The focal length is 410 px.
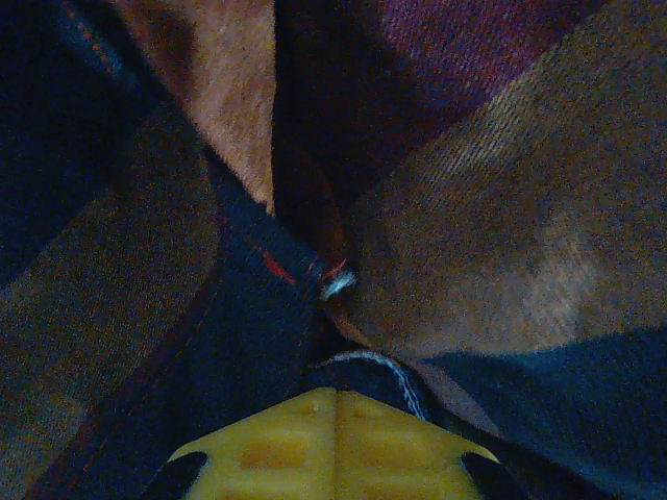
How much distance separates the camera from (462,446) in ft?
0.213

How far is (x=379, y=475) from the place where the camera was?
0.058 metres

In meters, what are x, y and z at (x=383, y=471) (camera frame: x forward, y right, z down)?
(0.059, 0.007, 0.032)

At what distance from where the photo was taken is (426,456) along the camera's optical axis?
0.212 ft

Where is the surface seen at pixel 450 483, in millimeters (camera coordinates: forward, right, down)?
(56, 16, 32)

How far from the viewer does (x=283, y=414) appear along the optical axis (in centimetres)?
7.6

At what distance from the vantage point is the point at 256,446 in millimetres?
70

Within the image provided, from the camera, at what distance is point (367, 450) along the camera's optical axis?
2.67 inches

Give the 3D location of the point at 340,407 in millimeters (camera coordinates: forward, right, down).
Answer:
(80, 1, 30)

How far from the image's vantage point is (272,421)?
2.90 inches

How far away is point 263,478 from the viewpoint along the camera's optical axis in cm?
5.8

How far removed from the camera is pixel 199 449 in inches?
2.54
